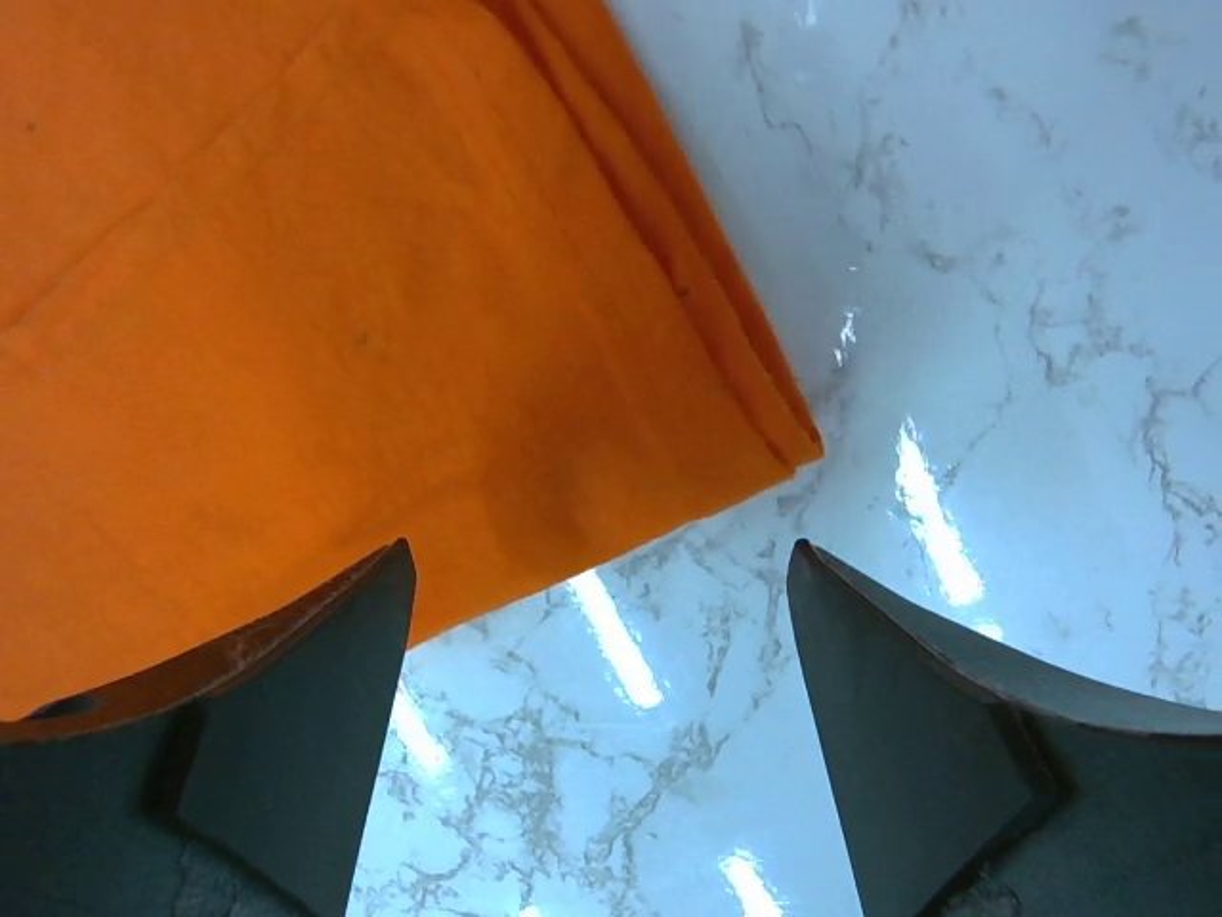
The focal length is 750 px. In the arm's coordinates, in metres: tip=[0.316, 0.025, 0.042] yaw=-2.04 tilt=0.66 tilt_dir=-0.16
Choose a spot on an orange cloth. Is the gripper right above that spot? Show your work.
Orange cloth: at (367, 272)
Going straight down, the gripper lands at: (629, 516)
Error right in the picture ≈ -0.065 m
Error up in the picture ≈ 0.057 m
Picture right, in the arm's axes = (cos(yaw), sin(yaw)) = (cos(-2.04), sin(-2.04)) = (-0.452, -0.892)
Picture up, in the arm's axes = (-sin(yaw), cos(yaw)) = (0.892, -0.452)
Move = error right · picture right + error up · picture up = -0.065 · (-0.452, -0.892) + 0.057 · (0.892, -0.452) = (0.080, 0.032) m
Goal = tip + move = (0.316, 0.025) + (0.080, 0.032) = (0.396, 0.057) m
Distance to move = √(0.080² + 0.032²) = 0.086 m
Lined up (within 0.02 m)? 0.086 ≥ 0.02, so no
